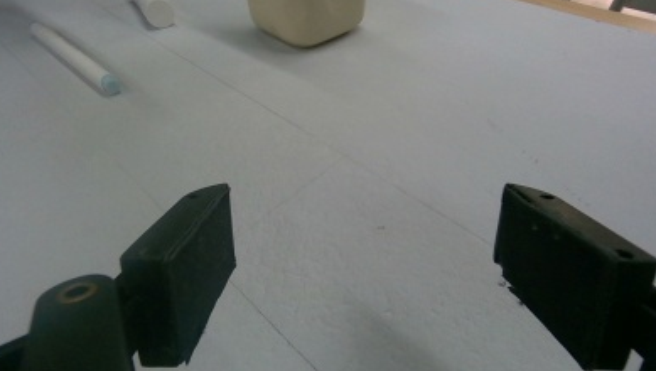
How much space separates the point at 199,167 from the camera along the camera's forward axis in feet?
0.67

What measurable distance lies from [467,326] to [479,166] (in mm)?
94

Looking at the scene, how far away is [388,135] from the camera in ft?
0.73

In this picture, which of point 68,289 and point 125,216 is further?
point 125,216

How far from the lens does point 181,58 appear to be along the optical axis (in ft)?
0.95

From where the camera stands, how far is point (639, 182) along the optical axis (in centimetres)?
19.2

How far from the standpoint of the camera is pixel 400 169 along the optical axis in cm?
20.1

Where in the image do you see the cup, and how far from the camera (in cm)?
(307,9), 26.7 cm

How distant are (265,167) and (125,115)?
0.11m

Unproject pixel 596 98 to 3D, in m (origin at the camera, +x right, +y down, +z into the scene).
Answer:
(0.183, -0.059, 0.246)

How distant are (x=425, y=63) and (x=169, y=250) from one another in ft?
0.86

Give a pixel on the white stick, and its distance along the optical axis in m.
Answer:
(69, 59), 0.276 m

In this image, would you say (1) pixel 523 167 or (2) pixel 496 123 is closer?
(1) pixel 523 167

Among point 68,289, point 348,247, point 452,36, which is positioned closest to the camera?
point 68,289

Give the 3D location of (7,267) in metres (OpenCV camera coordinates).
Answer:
(-0.141, 0.036, 0.162)

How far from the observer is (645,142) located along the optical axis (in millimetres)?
215

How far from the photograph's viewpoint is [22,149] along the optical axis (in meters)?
0.22

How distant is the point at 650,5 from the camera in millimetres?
1230

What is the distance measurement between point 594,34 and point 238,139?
31.7 cm
